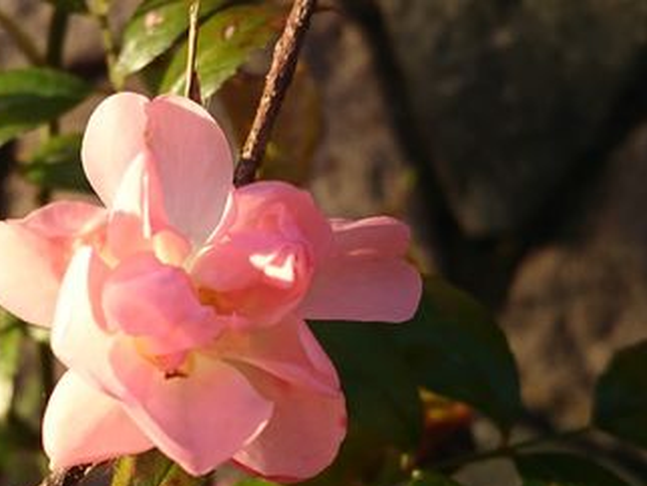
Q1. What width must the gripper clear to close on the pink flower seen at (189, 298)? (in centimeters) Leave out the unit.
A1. 5.9

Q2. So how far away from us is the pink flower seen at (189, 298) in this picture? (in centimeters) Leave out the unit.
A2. 37.2

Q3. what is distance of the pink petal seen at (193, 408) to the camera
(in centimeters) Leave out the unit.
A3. 37.5

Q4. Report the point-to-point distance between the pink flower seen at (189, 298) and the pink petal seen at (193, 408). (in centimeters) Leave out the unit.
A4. 1.7

